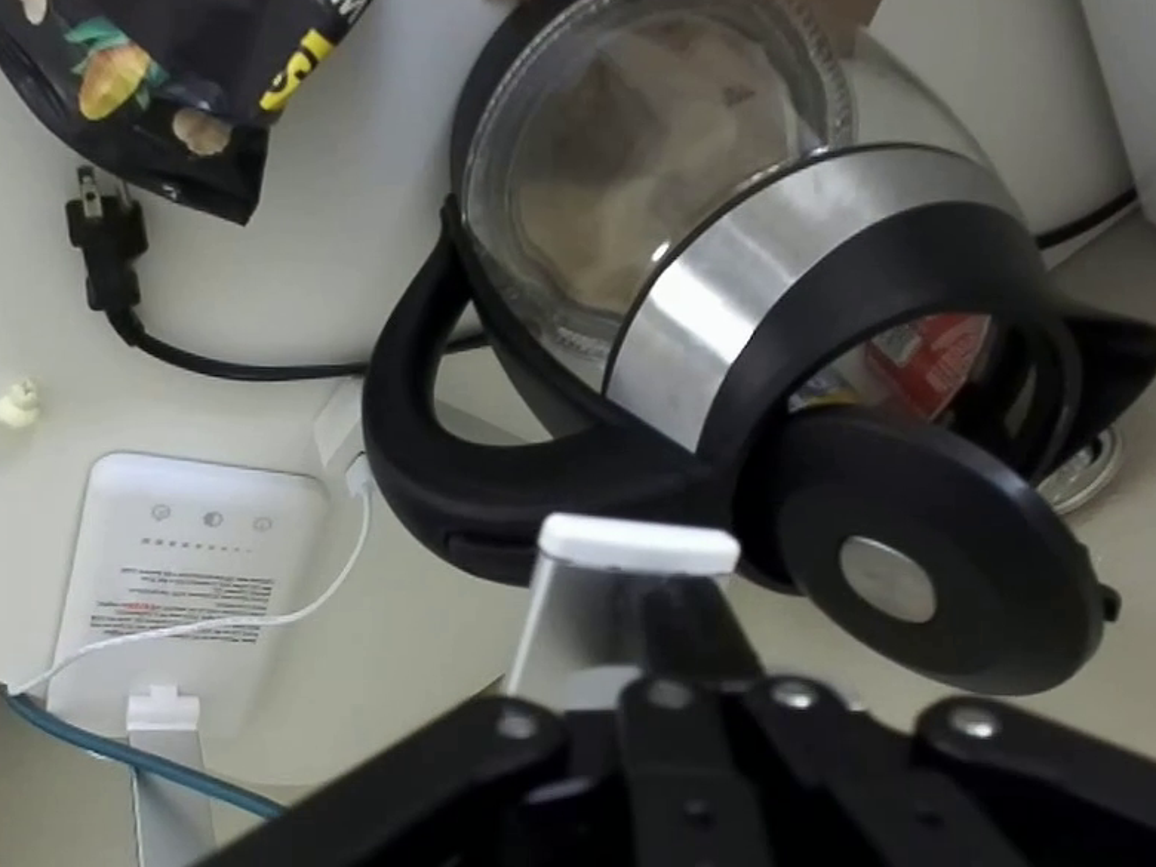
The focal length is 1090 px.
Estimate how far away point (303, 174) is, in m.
0.420
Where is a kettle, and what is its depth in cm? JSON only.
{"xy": [809, 368], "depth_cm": 26.6}
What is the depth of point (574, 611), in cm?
16.8
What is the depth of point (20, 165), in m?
0.392
